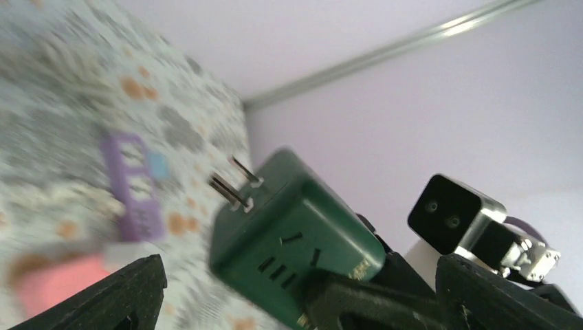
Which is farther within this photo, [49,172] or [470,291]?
[49,172]

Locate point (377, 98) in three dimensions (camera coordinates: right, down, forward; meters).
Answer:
(0.220, -0.171, 0.774)

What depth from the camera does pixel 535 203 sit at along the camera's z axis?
606 mm

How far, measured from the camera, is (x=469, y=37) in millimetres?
714

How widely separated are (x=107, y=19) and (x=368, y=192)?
634 mm

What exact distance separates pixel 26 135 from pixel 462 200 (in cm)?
43.4

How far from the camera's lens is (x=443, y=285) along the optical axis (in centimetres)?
9.0

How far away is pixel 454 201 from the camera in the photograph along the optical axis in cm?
17.9

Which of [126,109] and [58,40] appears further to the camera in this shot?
[126,109]

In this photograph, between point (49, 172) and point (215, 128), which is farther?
point (215, 128)

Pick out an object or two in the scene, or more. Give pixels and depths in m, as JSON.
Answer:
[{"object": "cube", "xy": [295, 227], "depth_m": 0.112}]

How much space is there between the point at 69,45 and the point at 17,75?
0.306 ft

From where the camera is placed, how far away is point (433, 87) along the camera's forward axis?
72.6cm

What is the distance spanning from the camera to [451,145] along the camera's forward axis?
68.7 centimetres

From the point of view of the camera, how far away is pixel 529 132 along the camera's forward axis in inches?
24.96

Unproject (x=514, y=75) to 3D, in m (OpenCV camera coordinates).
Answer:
(0.500, -0.199, 0.663)

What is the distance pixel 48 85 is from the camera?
1.211 feet
